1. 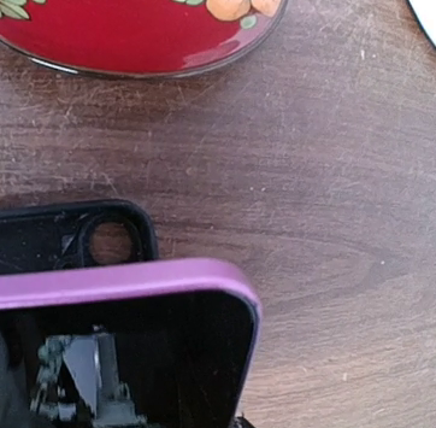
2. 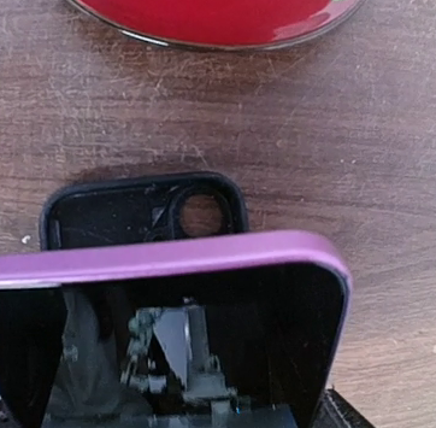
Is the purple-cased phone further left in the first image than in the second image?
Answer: yes
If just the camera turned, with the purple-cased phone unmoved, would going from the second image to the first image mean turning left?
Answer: no
